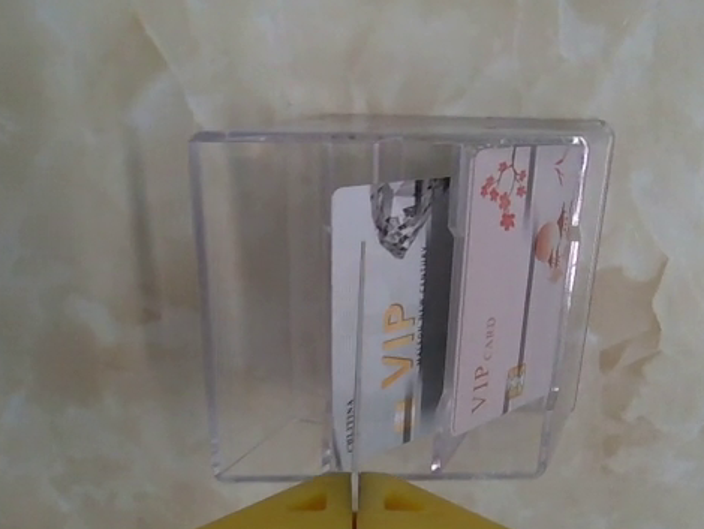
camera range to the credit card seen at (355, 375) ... 16.9 cm
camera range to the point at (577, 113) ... 19.2 cm
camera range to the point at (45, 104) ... 21.6 cm
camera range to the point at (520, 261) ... 17.6 cm
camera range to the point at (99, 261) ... 23.1 cm
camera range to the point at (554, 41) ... 18.7 cm
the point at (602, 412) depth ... 21.8 cm
